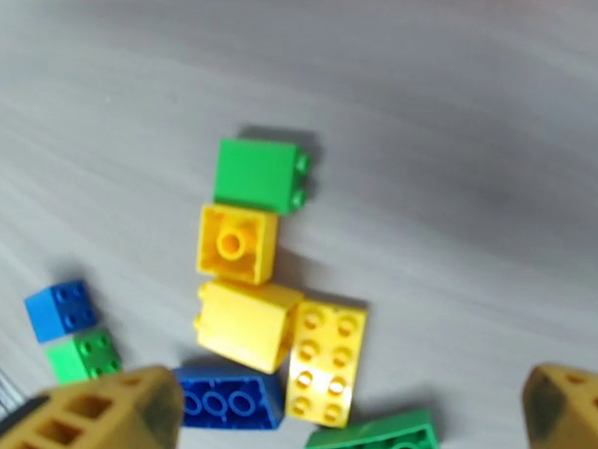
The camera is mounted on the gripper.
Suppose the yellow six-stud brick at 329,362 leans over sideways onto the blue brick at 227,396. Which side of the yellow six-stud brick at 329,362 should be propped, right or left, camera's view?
left
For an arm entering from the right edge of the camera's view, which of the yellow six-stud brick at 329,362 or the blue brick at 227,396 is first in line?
the yellow six-stud brick
